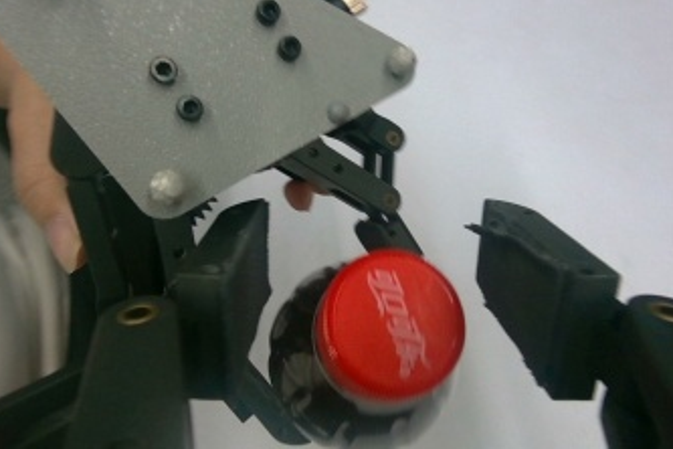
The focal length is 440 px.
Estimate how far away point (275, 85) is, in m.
0.07
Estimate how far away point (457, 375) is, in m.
0.27
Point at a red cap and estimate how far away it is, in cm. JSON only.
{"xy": [393, 326], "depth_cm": 7.9}
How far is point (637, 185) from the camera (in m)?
0.33
